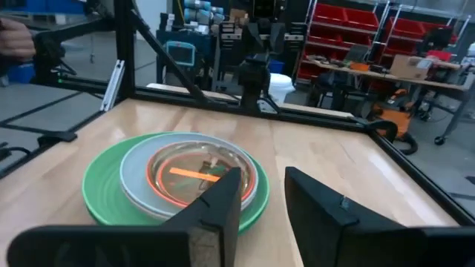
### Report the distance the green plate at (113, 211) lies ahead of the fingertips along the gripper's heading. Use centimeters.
12.5

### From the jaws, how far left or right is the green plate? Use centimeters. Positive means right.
-15.2

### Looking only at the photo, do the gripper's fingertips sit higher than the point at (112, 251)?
yes

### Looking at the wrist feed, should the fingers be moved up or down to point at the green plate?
down

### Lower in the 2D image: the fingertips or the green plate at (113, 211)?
the green plate at (113, 211)

